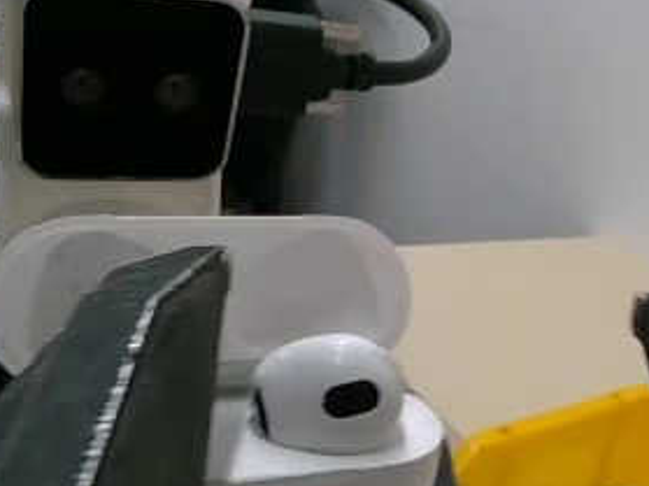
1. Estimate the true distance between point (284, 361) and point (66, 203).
Just about 8.3 centimetres.
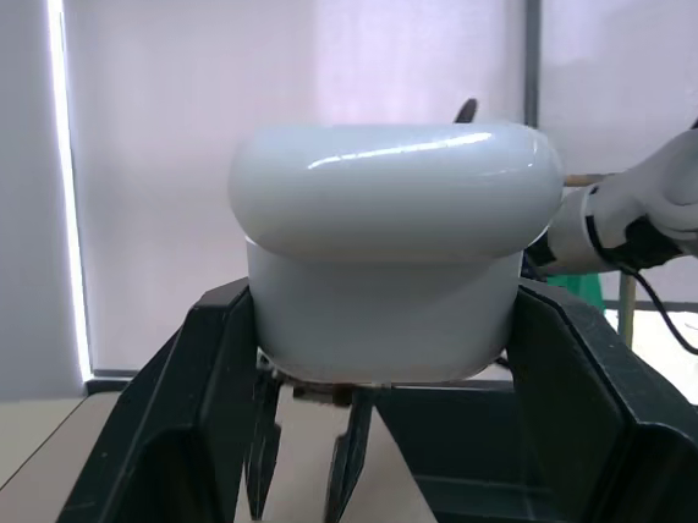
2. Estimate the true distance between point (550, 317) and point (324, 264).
Just about 3.9 centimetres.
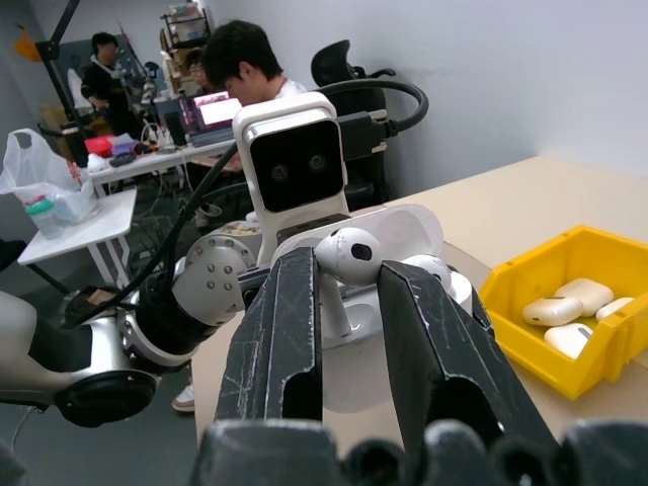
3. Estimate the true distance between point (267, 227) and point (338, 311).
Just about 8.8 centimetres.
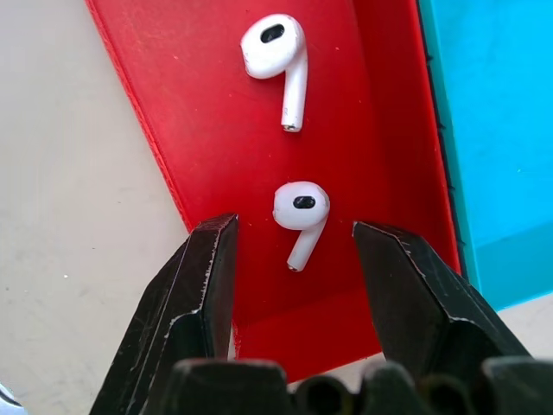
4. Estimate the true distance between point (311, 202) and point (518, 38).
Just about 9.0 centimetres.
